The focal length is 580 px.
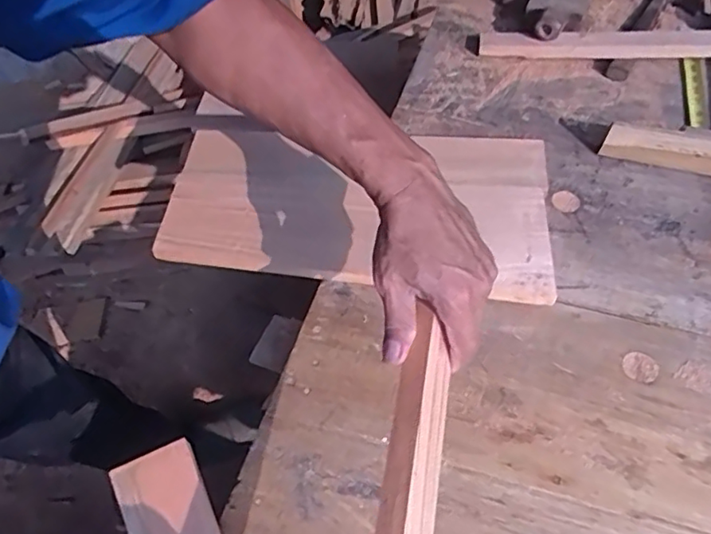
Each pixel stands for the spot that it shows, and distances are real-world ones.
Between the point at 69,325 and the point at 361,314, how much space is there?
1.085 metres

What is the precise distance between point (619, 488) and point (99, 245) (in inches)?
53.68

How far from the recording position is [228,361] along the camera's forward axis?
138.5 cm

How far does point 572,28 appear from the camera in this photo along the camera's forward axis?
3.032 ft

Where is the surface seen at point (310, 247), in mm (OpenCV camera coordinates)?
(-53, -23, 694)

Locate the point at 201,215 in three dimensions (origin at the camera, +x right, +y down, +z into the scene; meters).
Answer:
(-0.194, -0.064, 0.734)

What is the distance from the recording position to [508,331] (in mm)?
636

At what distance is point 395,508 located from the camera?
34.4cm

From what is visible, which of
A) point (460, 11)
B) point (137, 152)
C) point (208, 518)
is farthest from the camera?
point (137, 152)

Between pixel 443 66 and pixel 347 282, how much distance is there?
1.514ft

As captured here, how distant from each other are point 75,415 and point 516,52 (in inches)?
33.48

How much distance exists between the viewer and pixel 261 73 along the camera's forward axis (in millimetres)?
410

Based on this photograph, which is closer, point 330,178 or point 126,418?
point 330,178

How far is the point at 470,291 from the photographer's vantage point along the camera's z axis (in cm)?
39.9

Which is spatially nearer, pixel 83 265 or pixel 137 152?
pixel 83 265

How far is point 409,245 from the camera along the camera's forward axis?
1.310ft

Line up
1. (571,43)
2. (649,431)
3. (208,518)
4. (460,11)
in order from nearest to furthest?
(208,518) → (649,431) → (571,43) → (460,11)

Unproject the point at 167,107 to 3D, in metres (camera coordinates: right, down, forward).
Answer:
(-0.568, -0.483, 1.769)

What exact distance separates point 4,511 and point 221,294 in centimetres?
62.8

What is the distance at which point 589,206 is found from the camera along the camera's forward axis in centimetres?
73.9

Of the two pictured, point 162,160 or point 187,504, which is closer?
point 187,504

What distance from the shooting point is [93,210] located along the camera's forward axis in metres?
1.477

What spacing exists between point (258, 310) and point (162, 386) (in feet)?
0.932
